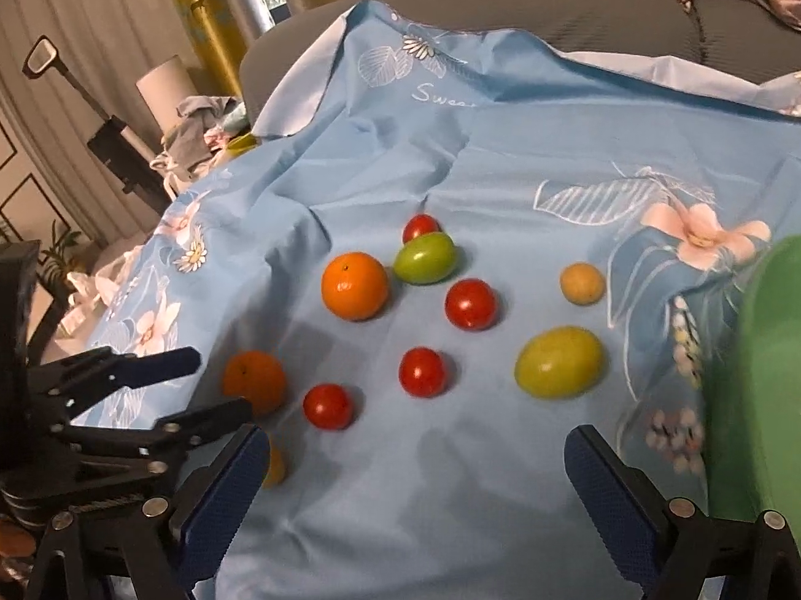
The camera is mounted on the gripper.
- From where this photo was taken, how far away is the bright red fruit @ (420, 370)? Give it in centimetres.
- Looking through the camera, the bright red fruit @ (420, 370) is about 19.6 cm away.
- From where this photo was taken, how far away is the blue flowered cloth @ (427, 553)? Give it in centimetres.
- Looking through the camera, the blue flowered cloth @ (427, 553) is about 15.1 cm away.
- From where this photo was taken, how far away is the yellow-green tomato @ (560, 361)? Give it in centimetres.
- Looking through the camera, the yellow-green tomato @ (560, 361) is about 16.9 cm away.
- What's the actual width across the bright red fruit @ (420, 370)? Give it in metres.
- A grasp on the bright red fruit @ (420, 370) requires a jaw opening of about 0.025 m.
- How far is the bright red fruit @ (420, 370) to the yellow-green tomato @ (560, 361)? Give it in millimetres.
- Between the bright red fruit @ (420, 370) and the yellow-green tomato @ (560, 361), the distance is 72 mm.
